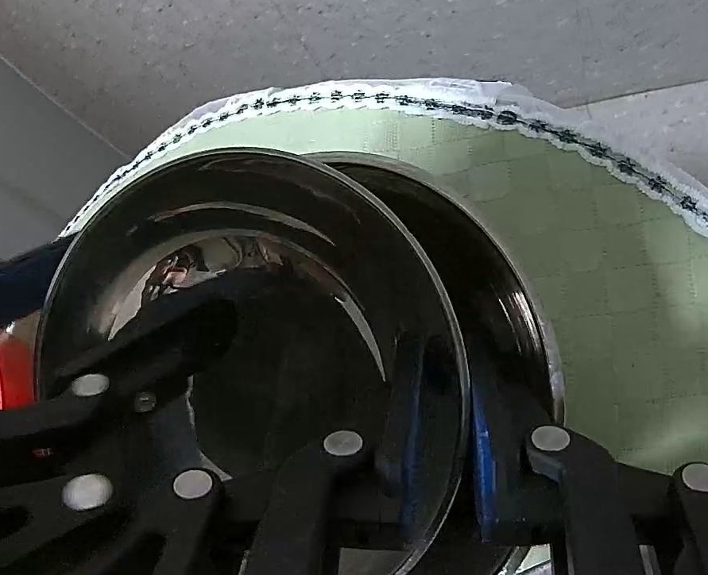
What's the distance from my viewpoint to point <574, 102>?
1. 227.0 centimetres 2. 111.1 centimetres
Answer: 2
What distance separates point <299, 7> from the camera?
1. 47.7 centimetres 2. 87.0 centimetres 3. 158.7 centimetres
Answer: 2
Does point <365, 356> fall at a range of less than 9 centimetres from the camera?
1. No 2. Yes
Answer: 1
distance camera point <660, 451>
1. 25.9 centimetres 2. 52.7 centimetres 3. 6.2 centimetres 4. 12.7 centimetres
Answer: 4
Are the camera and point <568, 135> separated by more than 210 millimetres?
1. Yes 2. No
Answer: 2
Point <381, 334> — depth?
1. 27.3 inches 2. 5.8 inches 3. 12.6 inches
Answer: 2
